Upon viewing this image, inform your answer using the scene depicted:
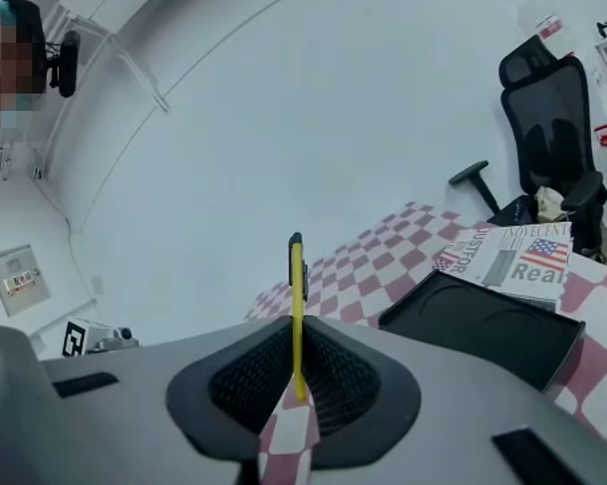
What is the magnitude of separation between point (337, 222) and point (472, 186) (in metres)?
0.76

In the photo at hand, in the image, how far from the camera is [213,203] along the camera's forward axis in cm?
109.4

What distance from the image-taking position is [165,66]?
87.1 centimetres

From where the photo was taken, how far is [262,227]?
1.09 meters

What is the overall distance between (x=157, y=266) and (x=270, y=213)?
99.5cm

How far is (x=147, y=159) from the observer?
1076mm

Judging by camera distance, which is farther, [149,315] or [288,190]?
[149,315]

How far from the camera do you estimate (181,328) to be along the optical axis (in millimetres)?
1441

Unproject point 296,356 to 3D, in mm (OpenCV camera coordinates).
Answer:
(-4, 66, 110)

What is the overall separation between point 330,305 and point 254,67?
121.4 centimetres

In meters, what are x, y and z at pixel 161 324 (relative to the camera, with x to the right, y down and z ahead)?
(-1.202, 0.729, 1.479)

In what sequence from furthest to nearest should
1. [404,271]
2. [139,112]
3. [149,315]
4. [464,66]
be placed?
1. [149,315]
2. [139,112]
3. [464,66]
4. [404,271]

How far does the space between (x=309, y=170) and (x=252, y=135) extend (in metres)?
0.36

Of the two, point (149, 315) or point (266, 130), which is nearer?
point (266, 130)

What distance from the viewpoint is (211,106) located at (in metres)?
0.93

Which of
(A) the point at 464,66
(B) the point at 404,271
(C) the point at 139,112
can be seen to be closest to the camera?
(B) the point at 404,271

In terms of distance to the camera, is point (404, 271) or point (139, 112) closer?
point (404, 271)

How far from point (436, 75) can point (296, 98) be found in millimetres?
769

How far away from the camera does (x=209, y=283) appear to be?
1.26 meters

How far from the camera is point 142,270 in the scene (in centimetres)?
134.4

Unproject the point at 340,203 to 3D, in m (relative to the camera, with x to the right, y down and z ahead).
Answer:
(0.187, -0.195, 0.999)

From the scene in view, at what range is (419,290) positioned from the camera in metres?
0.32

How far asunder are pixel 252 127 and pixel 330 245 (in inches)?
29.86
